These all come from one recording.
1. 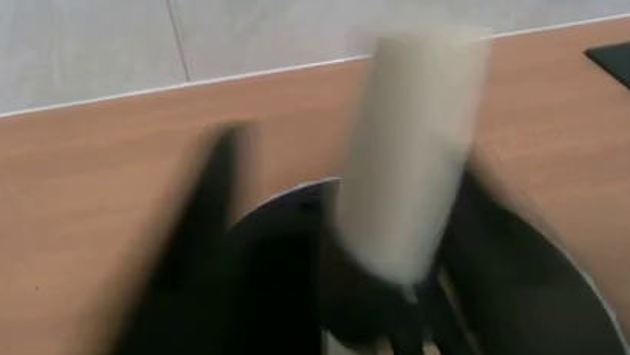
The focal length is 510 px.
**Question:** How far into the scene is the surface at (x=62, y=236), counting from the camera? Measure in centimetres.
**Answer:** 47.1 cm.

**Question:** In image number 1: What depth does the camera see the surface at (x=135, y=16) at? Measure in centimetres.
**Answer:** 62.5 cm.

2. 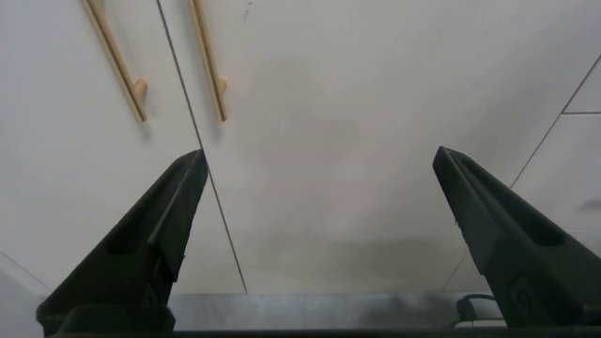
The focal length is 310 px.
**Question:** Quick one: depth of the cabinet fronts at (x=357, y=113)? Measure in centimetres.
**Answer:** 31.9 cm.

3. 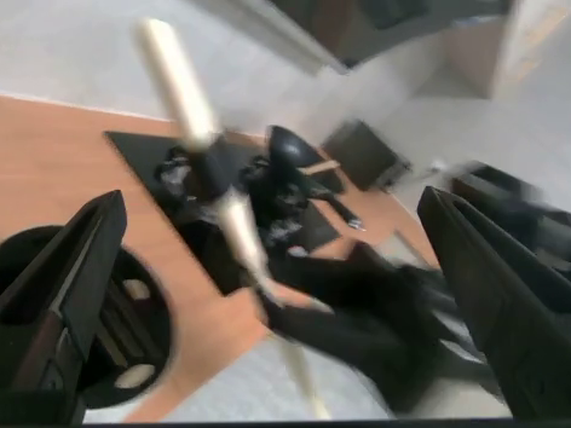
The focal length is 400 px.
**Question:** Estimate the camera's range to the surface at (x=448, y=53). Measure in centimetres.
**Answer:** 184.0 cm.

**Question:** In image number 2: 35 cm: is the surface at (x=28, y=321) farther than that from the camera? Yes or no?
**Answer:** Yes.

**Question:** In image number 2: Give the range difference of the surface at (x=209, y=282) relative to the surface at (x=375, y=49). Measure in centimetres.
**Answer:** 33.2 cm.

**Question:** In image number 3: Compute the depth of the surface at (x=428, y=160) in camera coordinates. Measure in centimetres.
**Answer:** 204.0 cm.

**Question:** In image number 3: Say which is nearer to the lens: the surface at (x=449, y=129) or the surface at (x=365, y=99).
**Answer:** The surface at (x=365, y=99).

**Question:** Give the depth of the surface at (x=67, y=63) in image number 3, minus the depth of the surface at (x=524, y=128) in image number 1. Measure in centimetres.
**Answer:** 10.0 cm.

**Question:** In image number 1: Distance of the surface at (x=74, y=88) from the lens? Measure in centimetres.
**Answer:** 67.0 cm.

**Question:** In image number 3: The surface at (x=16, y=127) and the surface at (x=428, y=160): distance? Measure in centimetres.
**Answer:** 185.0 cm.

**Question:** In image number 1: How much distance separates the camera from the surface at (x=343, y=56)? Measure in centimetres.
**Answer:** 72.3 cm.

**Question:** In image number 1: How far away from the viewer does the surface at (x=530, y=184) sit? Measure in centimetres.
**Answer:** 48.9 cm.

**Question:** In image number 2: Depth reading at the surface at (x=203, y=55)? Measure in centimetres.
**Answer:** 25.5 cm.

